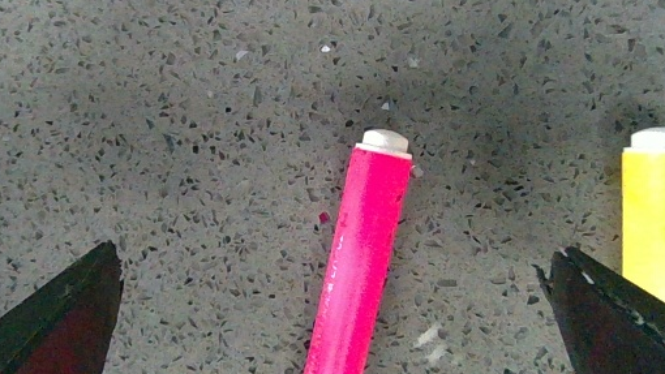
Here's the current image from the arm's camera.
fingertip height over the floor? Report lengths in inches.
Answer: Approx. 1.6 inches.
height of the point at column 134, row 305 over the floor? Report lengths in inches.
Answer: Approx. 0.0 inches.
